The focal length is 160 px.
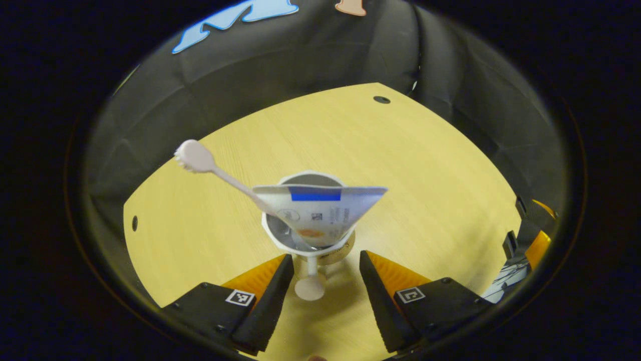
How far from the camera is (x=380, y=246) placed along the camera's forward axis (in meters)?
0.215

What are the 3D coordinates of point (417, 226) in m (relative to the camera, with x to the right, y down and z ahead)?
(0.158, 0.076, 0.228)

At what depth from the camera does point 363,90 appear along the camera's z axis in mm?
478

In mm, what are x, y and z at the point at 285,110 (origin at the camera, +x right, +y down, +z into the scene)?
(-107, -247, 402)

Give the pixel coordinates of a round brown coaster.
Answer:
(345, 246)

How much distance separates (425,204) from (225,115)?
25.46 inches

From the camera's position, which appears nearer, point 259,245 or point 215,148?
point 259,245

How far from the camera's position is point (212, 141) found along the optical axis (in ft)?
1.145

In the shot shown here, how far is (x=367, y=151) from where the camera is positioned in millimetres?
311

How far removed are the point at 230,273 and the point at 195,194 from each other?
20.1cm

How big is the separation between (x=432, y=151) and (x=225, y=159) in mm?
488

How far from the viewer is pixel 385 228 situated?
0.230 m

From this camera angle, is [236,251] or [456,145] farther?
[456,145]

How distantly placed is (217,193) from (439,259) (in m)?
0.430

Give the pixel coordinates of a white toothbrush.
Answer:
(201, 159)

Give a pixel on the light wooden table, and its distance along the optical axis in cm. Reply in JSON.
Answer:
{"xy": [425, 165], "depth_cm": 29.5}

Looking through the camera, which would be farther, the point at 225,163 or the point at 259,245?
the point at 225,163

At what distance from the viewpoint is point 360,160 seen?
0.985 feet

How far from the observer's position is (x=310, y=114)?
38.4cm

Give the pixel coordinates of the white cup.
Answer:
(280, 232)

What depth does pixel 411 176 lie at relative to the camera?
0.281 m

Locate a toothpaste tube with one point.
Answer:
(320,208)
